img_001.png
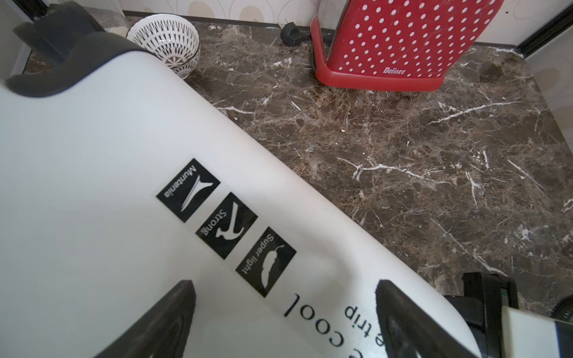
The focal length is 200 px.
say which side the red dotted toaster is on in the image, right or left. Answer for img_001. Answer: right
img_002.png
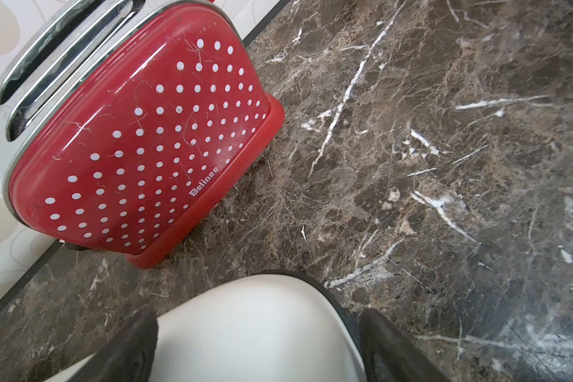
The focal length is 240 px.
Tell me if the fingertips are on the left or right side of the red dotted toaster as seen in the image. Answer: right
